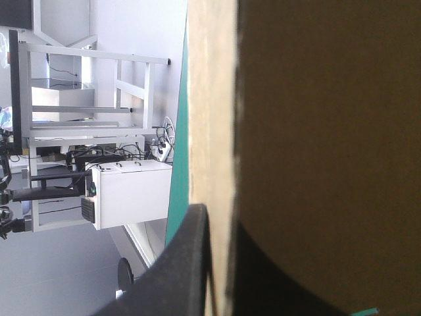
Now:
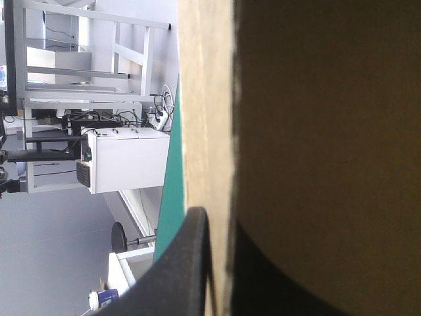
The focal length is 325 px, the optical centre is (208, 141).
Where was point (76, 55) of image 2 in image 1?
[79, 92]
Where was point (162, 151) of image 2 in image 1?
[166, 183]
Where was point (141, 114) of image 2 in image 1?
[144, 147]
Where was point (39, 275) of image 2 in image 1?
out of view
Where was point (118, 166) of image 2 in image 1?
[123, 200]
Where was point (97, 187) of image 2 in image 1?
[101, 223]
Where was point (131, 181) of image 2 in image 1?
[136, 213]
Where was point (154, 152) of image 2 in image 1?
[158, 184]
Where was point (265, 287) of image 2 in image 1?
on the gripper
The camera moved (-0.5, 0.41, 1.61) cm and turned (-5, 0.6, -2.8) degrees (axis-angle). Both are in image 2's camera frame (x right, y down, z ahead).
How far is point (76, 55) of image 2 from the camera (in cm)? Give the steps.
Match in image 1: (79, 92)
Lens distortion: small
Without the rotation = (79, 92) rotated by (5, -0.6, 2.8) degrees = (76, 56)
Parallax in y = 56 - 55 = 1 px, too small to triangulate
Estimated depth ≈ 428.5 cm
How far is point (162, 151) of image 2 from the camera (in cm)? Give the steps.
Match in image 1: (166, 183)
Lens distortion: small
Without the rotation = (166, 183) rotated by (5, -0.6, 2.8) degrees = (162, 152)
Parallax in y = 152 - 151 = 1 px, too small to triangulate
Estimated depth ≈ 309.4 cm
